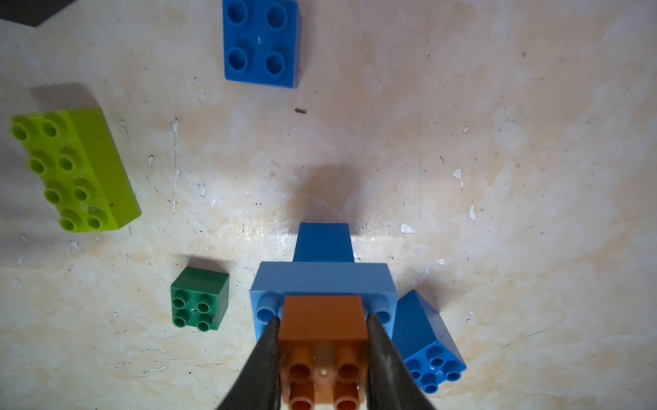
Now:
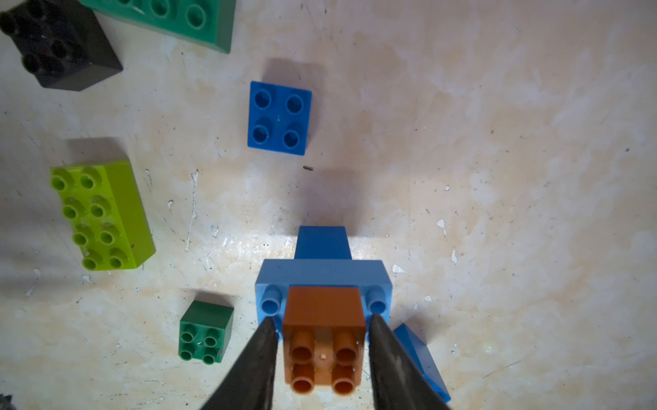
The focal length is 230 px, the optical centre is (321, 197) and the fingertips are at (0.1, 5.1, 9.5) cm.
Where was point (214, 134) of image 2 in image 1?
[190, 73]
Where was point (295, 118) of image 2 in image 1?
[279, 37]
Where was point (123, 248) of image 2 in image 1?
[101, 207]
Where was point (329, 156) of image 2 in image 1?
[324, 96]
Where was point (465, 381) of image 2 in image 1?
[481, 351]
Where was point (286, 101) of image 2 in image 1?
[265, 13]
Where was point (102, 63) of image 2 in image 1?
out of view
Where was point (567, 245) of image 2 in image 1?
[610, 196]
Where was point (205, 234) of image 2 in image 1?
[192, 193]
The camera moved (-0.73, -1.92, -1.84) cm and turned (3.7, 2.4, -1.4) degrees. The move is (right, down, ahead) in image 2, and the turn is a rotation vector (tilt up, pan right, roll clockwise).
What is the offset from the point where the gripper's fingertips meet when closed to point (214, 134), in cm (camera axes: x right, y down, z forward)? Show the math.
In image 1: (190, 73)
Lens distortion: small
Corrected for the turn = (190, 73) rotated by (-3.7, -2.4, 1.4) degrees = (184, 86)
Shift in y = 86 − 134 = -48 px
Pixels from centre = 86 − 197 = -111 px
Depth = (focal length × move down − pixels from centre × move ahead) ÷ shift = (230 × (-1.92) − (-111) × (-1.84)) ÷ (-48) = (-441.6 − 204.24) ÷ (-48) = -645.84 ÷ (-48) = 13.5 cm
Right of the camera ≈ -6.3 cm
Down from the camera ≈ -3.5 cm
From the fingertips = (right, down, depth) − fingertips = (-6.3, -3.5, 13.5) − (0.1, 5.1, 9.5) = (-6.4, -8.6, 4.0) cm
Would the fingertips close on that exact spot? no
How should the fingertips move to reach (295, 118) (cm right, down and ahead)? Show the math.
In image 1: (279, 37)
Lens distortion: small
Corrected for the turn = (279, 37) rotated by (-3.7, -2.4, 1.4) degrees = (275, 56)
Shift in y = 56 − 118 = -62 px
Pixels from centre = 56 − 197 = -141 px
Depth = (focal length × move down − pixels from centre × move ahead) ÷ shift = (230 × (-1.92) − (-141) × (-1.84)) ÷ (-62) = (-441.6 − 259.44) ÷ (-62) = -701.04 ÷ (-62) = 11.3 cm
Right of the camera ≈ -1.2 cm
Down from the camera ≈ -3.6 cm
From the fingertips = (right, down, depth) − fingertips = (-1.2, -3.6, 11.3) − (0.1, 5.1, 9.5) = (-1.3, -8.7, 1.8) cm
Would the fingertips close on that exact spot? no
